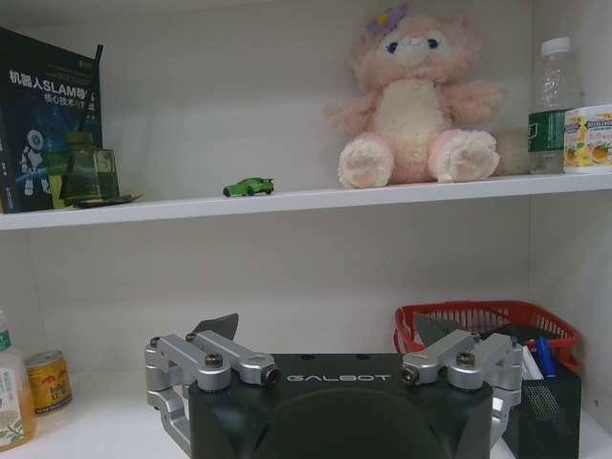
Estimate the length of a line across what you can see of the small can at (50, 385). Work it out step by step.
Actual span ~ 9.8 cm
Edges: (43, 353), (55, 409)
Apparent span = sqrt((55 - 43)**2 + (409 - 353)**2) = 57 px
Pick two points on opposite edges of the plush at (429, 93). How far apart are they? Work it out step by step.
Actual span ~ 19.7 cm
Edges: (360, 98), (502, 88)
Apparent span = sqrt((502 - 360)**2 + (98 - 88)**2) = 142 px
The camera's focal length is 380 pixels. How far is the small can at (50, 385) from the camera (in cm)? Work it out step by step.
Distance = focal length * actual span / apparent span = 380 * 9.8 / 57 = 65.3 cm
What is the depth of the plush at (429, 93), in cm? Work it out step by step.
Distance = focal length * actual span / apparent span = 380 * 19.7 / 142 = 52.7 cm
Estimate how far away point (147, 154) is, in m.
0.701
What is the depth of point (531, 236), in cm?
67.0
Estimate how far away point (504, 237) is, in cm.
67.9
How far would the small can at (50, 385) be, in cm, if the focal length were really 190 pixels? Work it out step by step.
Distance = focal length * actual span / apparent span = 190 * 9.8 / 57 = 32.7 cm
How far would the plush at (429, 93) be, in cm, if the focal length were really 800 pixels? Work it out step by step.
Distance = focal length * actual span / apparent span = 800 * 19.7 / 142 = 111.0 cm
